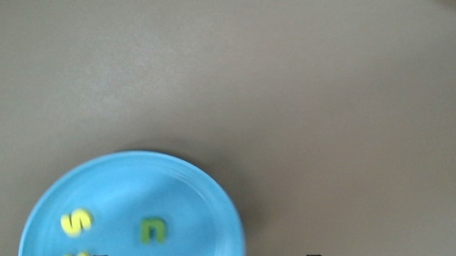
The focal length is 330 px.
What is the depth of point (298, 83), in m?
0.345
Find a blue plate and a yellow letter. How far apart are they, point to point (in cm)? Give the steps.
Blue plate: pixel (144, 209), depth ≈ 31.5 cm
Yellow letter: pixel (75, 222), depth ≈ 30.0 cm
Difference in the image plane ≈ 5.9 cm
Depth difference = 31.5 − 30.0 = 1.5 cm
Straight-line distance = √(difference in the image plane² + depth difference²) = √(5.9² + 1.5²) = 6.1 cm
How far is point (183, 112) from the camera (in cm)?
32.1
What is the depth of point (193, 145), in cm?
32.6
